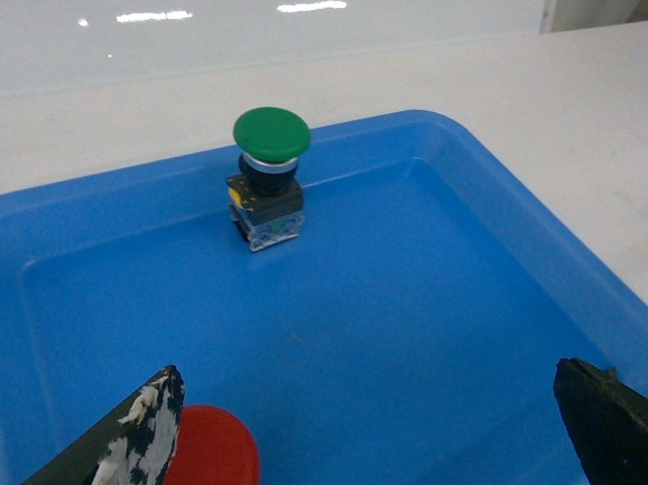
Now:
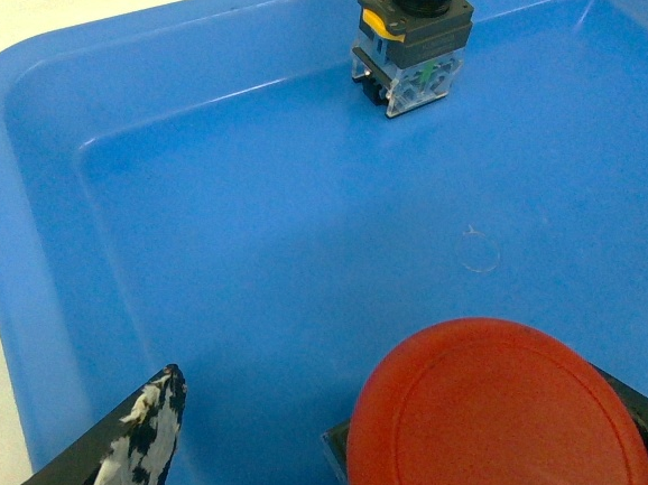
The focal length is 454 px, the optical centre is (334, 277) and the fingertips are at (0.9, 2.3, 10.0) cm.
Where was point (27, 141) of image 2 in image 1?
out of view
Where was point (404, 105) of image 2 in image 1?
[263, 244]
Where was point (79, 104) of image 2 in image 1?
[25, 239]
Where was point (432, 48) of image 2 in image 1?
[275, 213]
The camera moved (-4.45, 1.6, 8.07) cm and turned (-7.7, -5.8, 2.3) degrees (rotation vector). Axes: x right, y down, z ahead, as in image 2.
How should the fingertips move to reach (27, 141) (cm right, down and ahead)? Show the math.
In image 1: out of view, so can't triangulate
Depth: about 13.9 cm
Right of the camera = (x - centre x) * depth / focal length = (27 - 334) * 13.9 / 454 = -9.4 cm
Down from the camera = (y - centre y) * depth / focal length = (141 - 277) * 13.9 / 454 = -4.2 cm
From the fingertips = (right, down, depth) - fingertips = (-9.4, -4.2, 13.9) - (0.9, 2.3, 10.0) = (-10.3, -6.5, 3.9) cm
Between the fingers? no
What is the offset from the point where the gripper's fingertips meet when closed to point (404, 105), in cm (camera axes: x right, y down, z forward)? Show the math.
In image 1: (263, 244)
Lens distortion: small
Corrected for the turn = (263, 244) rotated by (7.7, 5.8, -2.3) degrees = (306, 184)
Disparity in x = 306 - 404 = -98 px
Pixels from centre = 306 - 334 = -28 px
Depth = (focal length * move right - pixels from centre * move ahead) / disparity = (454 * (-4.45) - (-28) * 8.07) / (-98) = (-2020.3 - (-225.96)) / (-98) = -1794.34 / (-98) = 18.3 cm
Right of the camera = (x - centre x) * depth / focal length = (404 - 334) * 18.3 / 454 = 2.8 cm
Down from the camera = (y - centre y) * depth / focal length = (105 - 277) * 18.3 / 454 = -6.9 cm
From the fingertips = (right, down, depth) - fingertips = (2.8, -6.9, 18.3) - (0.9, 2.3, 10.0) = (1.9, -9.2, 8.3) cm
Between the fingers? no
